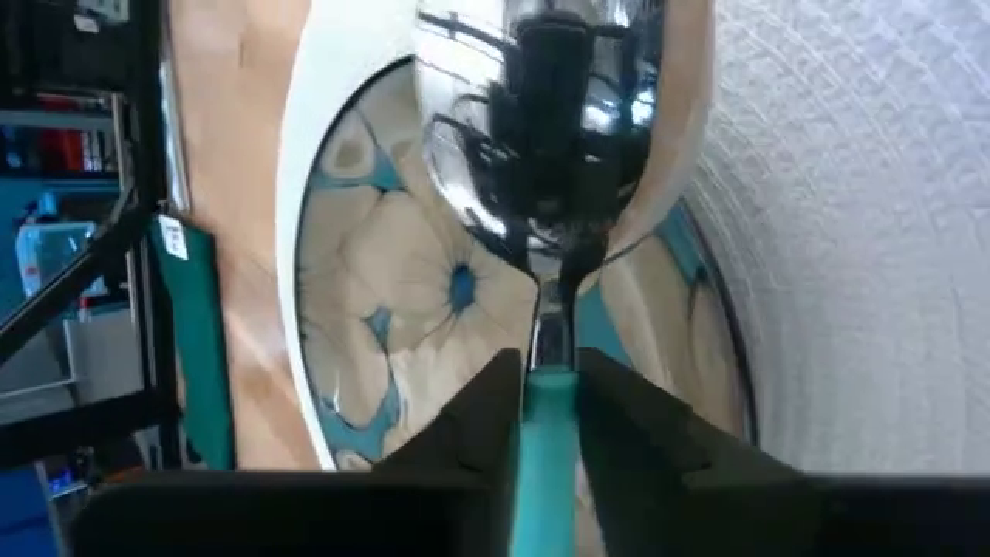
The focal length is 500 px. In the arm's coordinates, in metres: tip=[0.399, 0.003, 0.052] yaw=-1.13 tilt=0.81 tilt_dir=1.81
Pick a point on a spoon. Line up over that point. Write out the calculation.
Spoon: pixel (545, 406)
Going straight down, the gripper lands at: (636, 330)
Gap right in the picture ≈ 0.011 m, after correcting for the viewing angle (in raw pixels, the point is left of the landing spot)
Gap up in the picture ≈ -0.001 m
Picture right, in the arm's axes = (cos(yaw), sin(yaw)) = (cos(-1.13), sin(-1.13)) = (0.427, -0.904)
Picture up, in the arm's axes = (-sin(yaw), cos(yaw)) = (0.904, 0.427)
Move = gap right × picture right + gap up × picture up = 0.011 × (0.427, -0.904) + (-0.001) × (0.904, 0.427) = (0.004, -0.010) m
Goal = tip + move = (0.399, 0.003) + (0.004, -0.010) = (0.403, -0.007) m
Distance to move = √(0.004² + (-0.010)²) = 0.011 m
Lined up before the move (within 0.02 m)? 0.011 < 0.02, so yes
